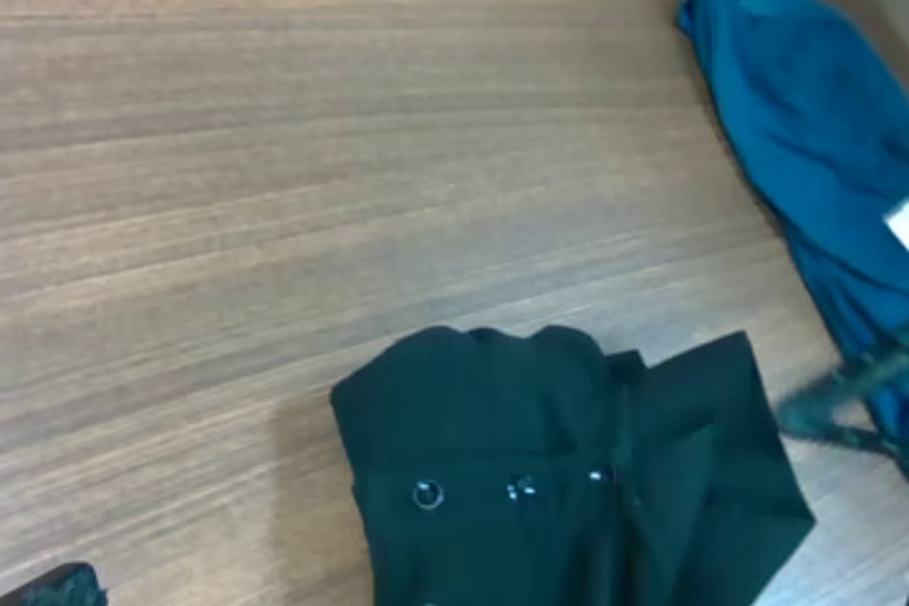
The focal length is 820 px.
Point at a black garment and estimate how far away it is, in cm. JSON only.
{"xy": [587, 511], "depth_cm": 36.7}
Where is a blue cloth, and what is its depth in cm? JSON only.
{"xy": [831, 145], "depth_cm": 64.5}
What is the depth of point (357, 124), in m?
0.466
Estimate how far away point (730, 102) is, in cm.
62.3
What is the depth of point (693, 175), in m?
0.584
